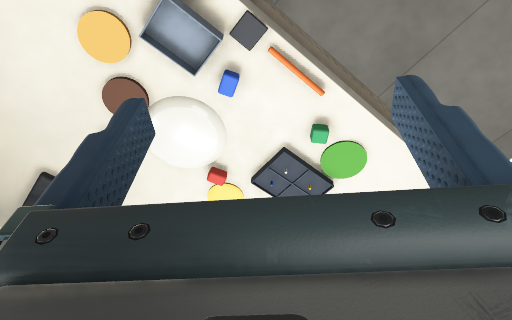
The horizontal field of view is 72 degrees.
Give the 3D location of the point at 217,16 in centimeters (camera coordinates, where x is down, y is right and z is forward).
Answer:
(-25.8, -6.9, 63.4)

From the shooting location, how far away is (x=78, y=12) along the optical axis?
636mm

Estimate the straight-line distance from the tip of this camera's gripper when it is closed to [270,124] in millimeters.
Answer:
605

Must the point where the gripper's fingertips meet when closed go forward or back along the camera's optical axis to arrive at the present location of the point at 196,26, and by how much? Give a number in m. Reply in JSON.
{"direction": "forward", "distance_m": 0.475}

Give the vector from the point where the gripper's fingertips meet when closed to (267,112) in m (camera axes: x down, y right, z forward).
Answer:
(-0.076, 0.019, 0.585)

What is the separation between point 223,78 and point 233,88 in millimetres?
27

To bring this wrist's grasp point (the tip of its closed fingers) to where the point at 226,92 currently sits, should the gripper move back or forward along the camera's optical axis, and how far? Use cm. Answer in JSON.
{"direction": "forward", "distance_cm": 53.0}

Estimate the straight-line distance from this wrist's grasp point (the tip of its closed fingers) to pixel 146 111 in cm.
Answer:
5.6

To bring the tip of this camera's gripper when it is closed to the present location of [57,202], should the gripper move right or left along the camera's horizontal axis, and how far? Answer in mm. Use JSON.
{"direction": "left", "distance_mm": 64}

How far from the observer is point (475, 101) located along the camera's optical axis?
1548 millimetres

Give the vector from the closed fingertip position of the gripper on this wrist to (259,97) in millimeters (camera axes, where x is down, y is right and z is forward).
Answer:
(-104, 2, 565)

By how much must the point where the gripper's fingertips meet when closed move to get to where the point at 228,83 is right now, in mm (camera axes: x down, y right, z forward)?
(-123, -59, 518)

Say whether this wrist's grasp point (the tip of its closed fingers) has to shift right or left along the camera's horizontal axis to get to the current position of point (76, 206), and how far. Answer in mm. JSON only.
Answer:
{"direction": "left", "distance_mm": 59}

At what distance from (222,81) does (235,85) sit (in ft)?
0.085

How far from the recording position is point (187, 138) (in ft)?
2.539

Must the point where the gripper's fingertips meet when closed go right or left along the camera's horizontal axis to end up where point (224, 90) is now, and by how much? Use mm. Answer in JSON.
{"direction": "left", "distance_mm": 67}

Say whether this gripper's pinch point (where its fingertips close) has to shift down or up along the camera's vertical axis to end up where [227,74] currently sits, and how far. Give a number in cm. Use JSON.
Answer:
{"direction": "up", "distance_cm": 13.9}

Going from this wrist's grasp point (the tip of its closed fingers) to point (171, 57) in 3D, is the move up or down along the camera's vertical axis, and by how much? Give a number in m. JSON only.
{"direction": "up", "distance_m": 0.165}

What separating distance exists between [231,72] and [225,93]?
42mm

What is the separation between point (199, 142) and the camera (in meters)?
0.779
